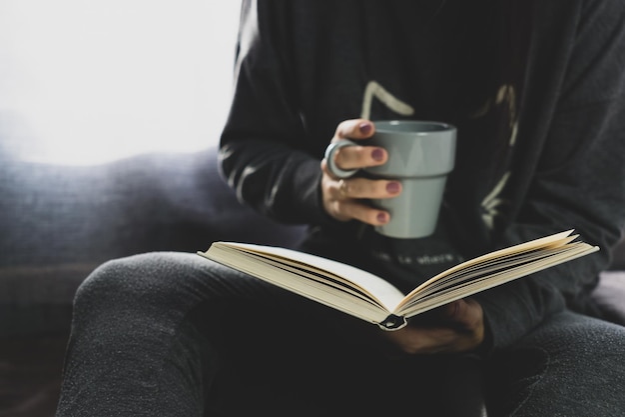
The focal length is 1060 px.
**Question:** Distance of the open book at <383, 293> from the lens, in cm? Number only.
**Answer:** 71.3

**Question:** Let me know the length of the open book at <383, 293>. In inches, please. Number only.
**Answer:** 10.2

